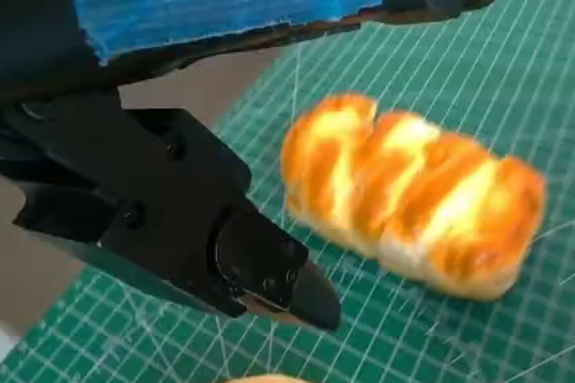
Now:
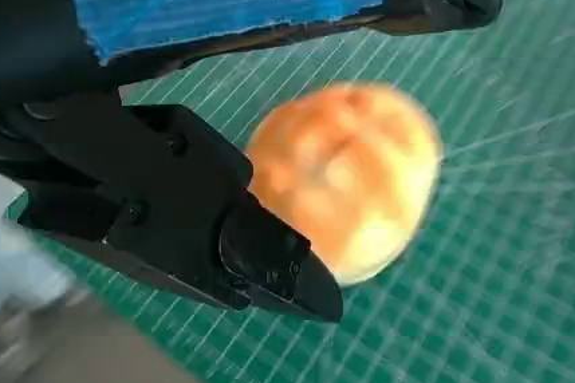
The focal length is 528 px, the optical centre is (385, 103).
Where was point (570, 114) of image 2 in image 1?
[534, 372]
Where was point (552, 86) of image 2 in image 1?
[510, 329]
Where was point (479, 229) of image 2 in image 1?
out of view
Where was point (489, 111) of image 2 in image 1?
[436, 375]
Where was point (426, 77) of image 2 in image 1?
[359, 324]
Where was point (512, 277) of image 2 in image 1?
out of view
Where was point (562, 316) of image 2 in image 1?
out of view
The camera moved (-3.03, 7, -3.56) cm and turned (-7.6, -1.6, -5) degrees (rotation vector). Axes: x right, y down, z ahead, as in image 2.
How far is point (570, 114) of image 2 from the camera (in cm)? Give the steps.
Same point in image 1: (534, 372)
Lens distortion: small
Without the rotation = (534, 372) rotated by (7.6, 1.6, 5) degrees = (521, 302)
Parallax in y = 302 - 114 = 188 px
Pixels from centre = 302 - 103 = 199 px
Depth = (focal length * move down - pixels from centre * move ahead) / parallax = (528 * 7 - 199 * (-3.56)) / 188 = (3696 - (-708.44)) / 188 = 4404.44 / 188 = 23.4 cm
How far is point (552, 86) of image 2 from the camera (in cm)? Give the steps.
Same point in image 1: (510, 329)
Lens distortion: small
Without the rotation = (510, 329) rotated by (7.6, 1.6, 5) degrees = (503, 261)
Parallax in y = 261 - 86 = 175 px
Pixels from centre = 261 - 103 = 158 px
Depth = (focal length * move down - pixels from centre * move ahead) / parallax = (528 * 7 - 158 * (-3.56)) / 175 = (3696 - (-562.48)) / 175 = 4258.48 / 175 = 24.3 cm
